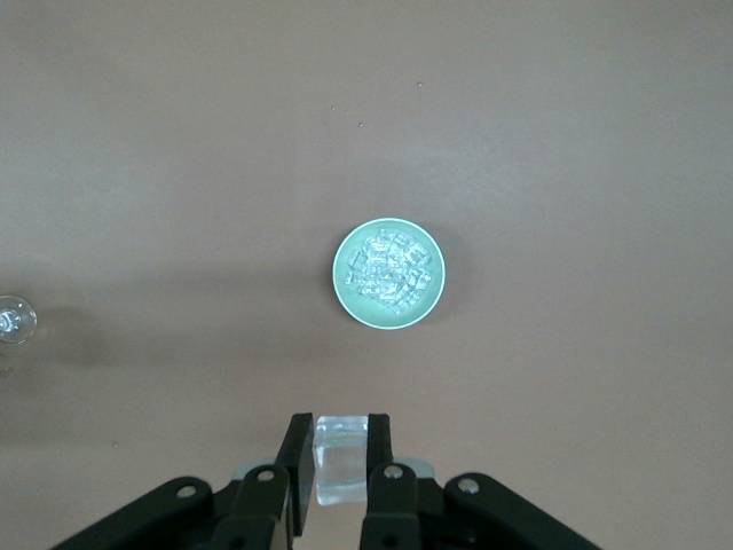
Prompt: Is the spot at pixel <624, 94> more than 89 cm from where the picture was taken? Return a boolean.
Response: False

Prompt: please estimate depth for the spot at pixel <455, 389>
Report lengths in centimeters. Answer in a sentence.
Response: From where the picture was taken, the spot at pixel <455, 389> is about 60.3 cm away.

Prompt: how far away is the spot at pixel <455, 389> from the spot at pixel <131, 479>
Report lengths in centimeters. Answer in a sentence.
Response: The estimated distance from the spot at pixel <455, 389> to the spot at pixel <131, 479> is 48.6 cm.

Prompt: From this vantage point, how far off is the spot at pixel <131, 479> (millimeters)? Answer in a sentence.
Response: The range from the camera to the spot at pixel <131, 479> is 638 mm.

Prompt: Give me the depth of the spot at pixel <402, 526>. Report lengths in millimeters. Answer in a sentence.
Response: The spot at pixel <402, 526> has a depth from the camera of 89 mm.

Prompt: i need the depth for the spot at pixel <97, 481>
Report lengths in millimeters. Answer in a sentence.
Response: Relative to the camera, the spot at pixel <97, 481> sits at a depth of 640 mm.

